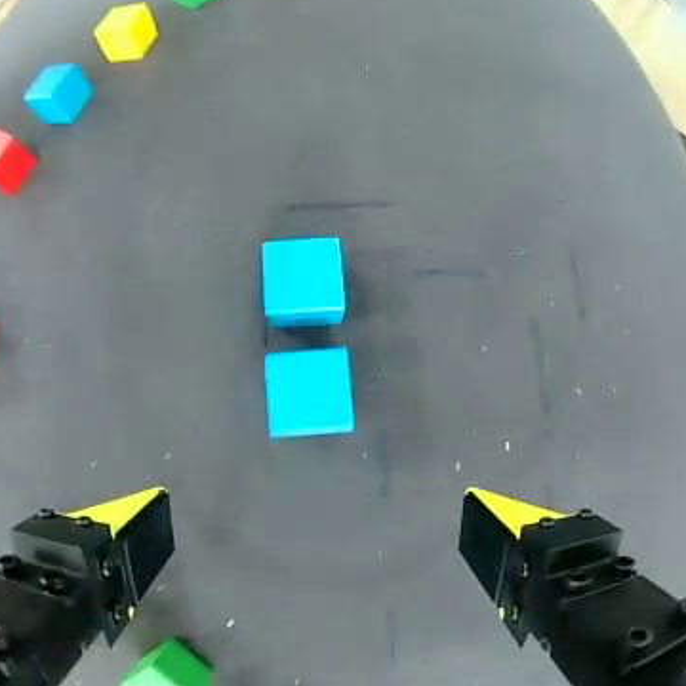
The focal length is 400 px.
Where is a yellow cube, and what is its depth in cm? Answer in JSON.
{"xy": [124, 39], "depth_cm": 18.0}
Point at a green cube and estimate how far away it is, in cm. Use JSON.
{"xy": [168, 683], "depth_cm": 12.3}
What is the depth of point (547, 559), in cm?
6.0
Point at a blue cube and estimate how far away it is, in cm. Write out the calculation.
Position in the image: (307, 382)
Opposite edges: (305, 352), (312, 435)
Apparent size = √((312 - 305)² + (435 - 352)²) = 83 px
True size ≈ 3.0 cm
Depth = focal length × true size / apparent size = 400 × 3.0 / 83 = 14.5 cm
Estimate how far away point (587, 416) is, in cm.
17.5
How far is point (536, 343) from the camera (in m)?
0.180
